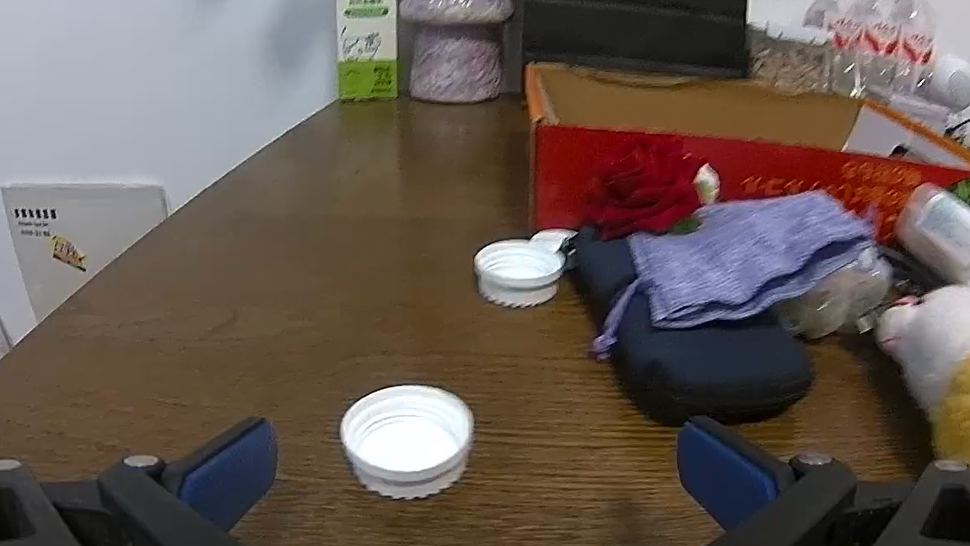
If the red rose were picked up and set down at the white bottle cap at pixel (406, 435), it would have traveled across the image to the left.
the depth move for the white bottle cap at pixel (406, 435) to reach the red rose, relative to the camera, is farther
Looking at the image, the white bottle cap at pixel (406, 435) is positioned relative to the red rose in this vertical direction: down.
